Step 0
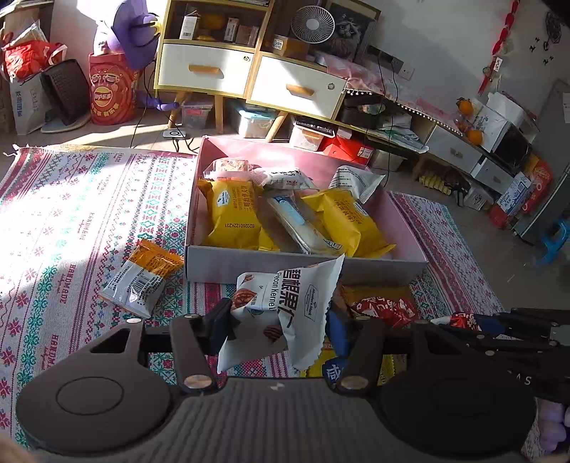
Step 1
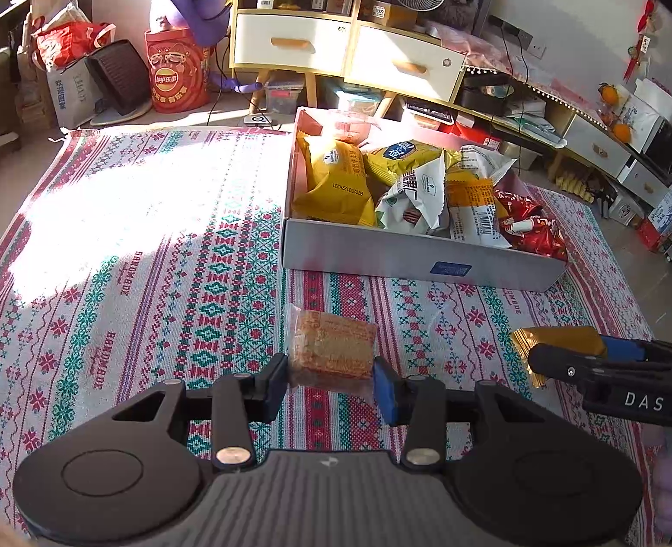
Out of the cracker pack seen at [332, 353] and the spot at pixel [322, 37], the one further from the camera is the spot at pixel [322, 37].
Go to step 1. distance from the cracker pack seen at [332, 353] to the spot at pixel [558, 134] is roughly 138 cm
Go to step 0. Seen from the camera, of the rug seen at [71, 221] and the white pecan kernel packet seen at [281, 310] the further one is the rug.
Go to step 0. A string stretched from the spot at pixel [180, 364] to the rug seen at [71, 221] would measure 25 cm.
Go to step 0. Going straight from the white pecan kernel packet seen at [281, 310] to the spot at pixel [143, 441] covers 10 cm.
